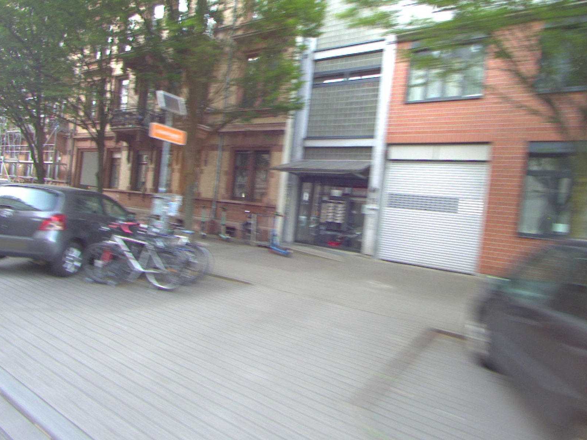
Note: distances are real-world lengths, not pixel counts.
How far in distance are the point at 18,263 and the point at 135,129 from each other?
1213 centimetres

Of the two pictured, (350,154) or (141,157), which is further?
(141,157)

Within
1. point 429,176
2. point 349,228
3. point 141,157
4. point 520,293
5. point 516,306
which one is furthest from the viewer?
point 141,157

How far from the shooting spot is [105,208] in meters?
7.59

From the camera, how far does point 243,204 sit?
15.1 meters

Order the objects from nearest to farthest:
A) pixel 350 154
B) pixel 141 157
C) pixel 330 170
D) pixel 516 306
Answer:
1. pixel 516 306
2. pixel 330 170
3. pixel 350 154
4. pixel 141 157

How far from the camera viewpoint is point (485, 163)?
1039cm

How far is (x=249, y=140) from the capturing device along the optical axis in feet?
50.1

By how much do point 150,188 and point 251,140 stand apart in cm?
671

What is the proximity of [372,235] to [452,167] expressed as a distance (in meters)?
3.23

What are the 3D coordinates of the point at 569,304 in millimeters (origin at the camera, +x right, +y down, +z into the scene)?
(2022, 591, 2535)

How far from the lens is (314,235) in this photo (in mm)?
15572

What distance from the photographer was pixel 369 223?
39.6ft

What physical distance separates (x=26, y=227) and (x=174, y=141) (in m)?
3.32

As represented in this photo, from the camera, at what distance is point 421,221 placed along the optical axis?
1129cm

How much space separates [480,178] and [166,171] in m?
14.8

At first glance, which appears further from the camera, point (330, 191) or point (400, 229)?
point (330, 191)

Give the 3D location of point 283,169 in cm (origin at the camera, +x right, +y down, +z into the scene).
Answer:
(-33, -174, 1295)

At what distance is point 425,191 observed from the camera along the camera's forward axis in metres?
11.3

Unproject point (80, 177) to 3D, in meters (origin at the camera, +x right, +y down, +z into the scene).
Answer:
(-13.27, -2.55, 23.40)

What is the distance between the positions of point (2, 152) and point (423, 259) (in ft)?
107

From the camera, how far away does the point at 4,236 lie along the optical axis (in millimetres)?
5978
